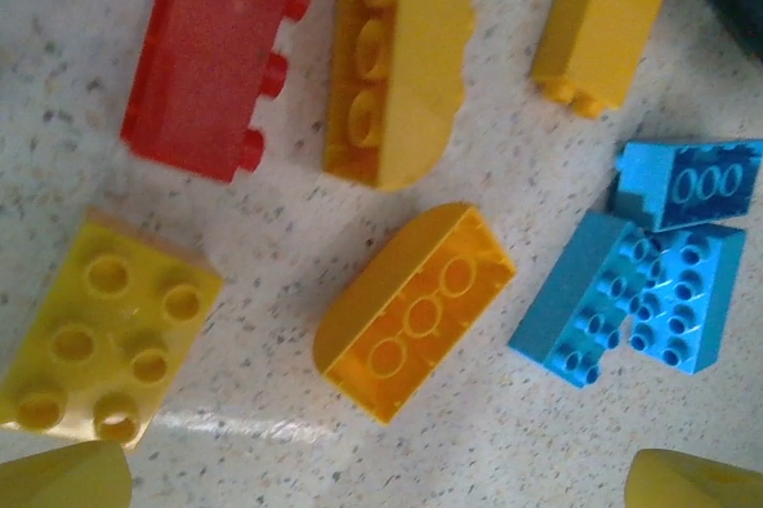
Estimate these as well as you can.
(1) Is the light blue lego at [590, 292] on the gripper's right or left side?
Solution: Right for the light blue lego at [590, 292].
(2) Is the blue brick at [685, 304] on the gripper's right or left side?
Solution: Right for the blue brick at [685, 304].
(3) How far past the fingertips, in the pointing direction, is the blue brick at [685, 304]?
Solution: 0.123 meters forward.
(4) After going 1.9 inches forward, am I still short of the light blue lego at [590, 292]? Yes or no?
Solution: yes
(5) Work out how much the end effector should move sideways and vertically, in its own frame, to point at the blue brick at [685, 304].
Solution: You'd move 0.133 meters right and 0.031 meters down.
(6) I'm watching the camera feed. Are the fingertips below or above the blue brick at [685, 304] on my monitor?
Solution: In the photo, the fingertips are below the blue brick at [685, 304].
